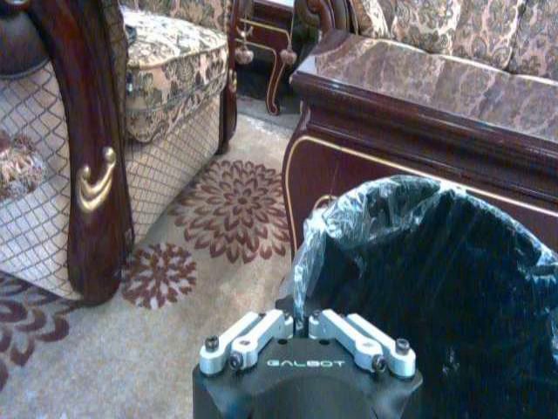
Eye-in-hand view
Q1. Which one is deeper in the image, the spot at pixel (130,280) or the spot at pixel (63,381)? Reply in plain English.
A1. The spot at pixel (130,280), it's more distant.

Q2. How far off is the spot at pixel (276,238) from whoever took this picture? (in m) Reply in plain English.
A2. That's 1.044m.

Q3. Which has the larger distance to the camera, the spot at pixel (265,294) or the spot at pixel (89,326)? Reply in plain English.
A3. The spot at pixel (265,294).

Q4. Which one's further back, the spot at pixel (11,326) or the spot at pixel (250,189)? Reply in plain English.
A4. The spot at pixel (250,189) is deeper.

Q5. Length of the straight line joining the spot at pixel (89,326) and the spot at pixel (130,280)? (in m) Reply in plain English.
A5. 0.138m

